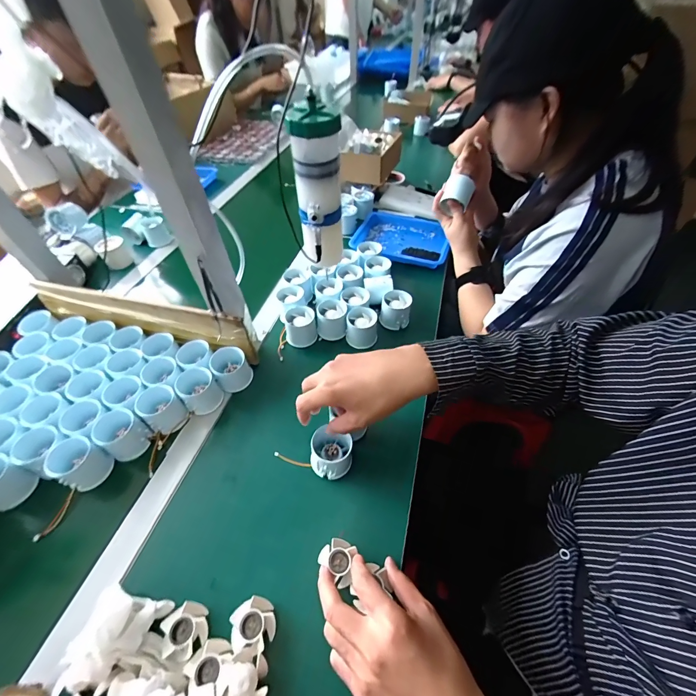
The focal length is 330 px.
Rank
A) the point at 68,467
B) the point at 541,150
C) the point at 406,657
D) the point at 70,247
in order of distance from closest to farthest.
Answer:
the point at 406,657 < the point at 68,467 < the point at 541,150 < the point at 70,247

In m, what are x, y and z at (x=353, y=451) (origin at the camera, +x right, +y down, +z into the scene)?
(0.008, 0.149, 0.467)

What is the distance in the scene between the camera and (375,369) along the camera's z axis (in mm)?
344

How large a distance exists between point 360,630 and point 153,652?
20.9cm

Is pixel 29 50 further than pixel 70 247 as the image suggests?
No

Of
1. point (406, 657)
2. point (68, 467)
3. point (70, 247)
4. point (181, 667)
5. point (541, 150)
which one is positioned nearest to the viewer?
point (406, 657)

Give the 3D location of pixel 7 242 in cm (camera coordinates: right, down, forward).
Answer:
(-53.0, -16.4, 50.7)

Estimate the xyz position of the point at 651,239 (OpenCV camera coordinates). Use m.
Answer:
(0.417, -0.150, 0.449)

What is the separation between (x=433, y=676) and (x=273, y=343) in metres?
0.471

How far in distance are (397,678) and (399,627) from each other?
1.35 inches

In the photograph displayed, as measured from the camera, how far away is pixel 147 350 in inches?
21.75

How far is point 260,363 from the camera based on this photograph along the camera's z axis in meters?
0.563

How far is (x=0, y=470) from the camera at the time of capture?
0.426m

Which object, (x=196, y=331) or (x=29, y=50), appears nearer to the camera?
(x=29, y=50)

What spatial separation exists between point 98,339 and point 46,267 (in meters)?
0.142

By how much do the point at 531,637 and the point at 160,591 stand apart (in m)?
0.452

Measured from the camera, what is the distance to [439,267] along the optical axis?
722mm

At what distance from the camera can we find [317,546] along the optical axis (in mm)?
409

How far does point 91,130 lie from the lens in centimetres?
41.8

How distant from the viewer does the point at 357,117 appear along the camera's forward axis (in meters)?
2.283

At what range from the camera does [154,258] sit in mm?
789

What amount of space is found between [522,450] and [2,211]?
1085mm

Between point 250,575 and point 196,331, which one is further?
point 196,331
